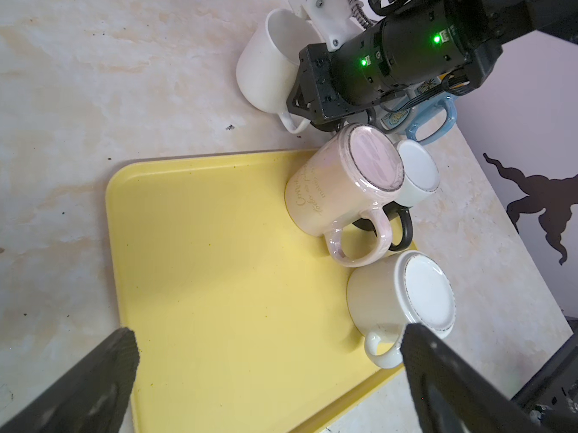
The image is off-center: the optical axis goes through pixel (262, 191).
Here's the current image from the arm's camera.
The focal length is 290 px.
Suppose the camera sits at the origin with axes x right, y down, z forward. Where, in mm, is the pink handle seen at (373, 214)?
(102, 29, 279)
